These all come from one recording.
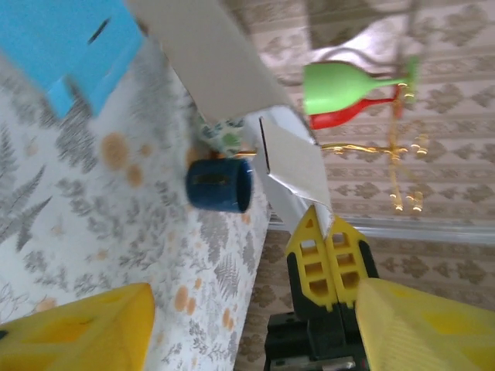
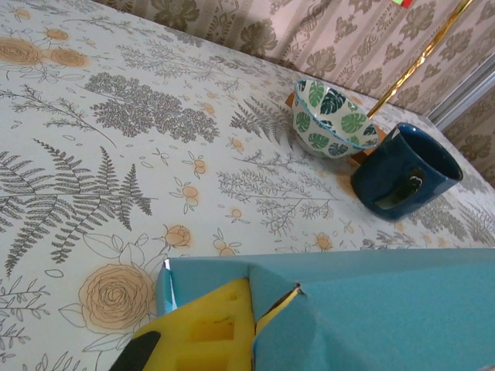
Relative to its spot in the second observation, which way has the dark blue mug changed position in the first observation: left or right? left
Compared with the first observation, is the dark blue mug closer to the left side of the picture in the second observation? no
